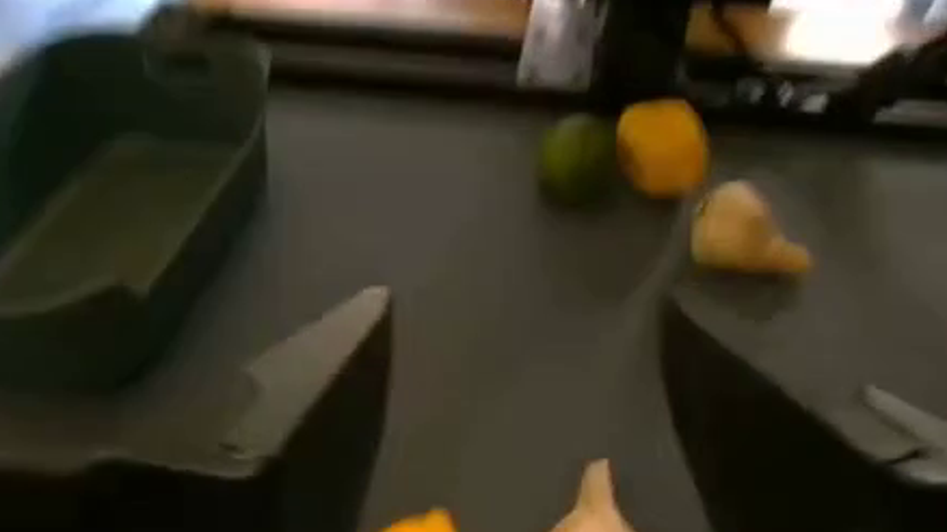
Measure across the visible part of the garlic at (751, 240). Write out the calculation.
Real span ≈ 4.2 cm
Endpoints: (750, 271), (755, 192)
Apparent span = √((755 - 750)² + (271 - 192)²) = 79 px
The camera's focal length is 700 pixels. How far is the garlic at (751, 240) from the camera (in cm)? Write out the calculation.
Depth = focal length · real span / apparent span = 700 · 4.2 / 79 = 37.2 cm
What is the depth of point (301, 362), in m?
0.080
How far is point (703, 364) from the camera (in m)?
0.091
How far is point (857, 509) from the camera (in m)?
0.061
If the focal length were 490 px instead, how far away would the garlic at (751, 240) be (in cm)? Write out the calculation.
Depth = focal length · real span / apparent span = 490 · 4.2 / 79 = 26.1 cm
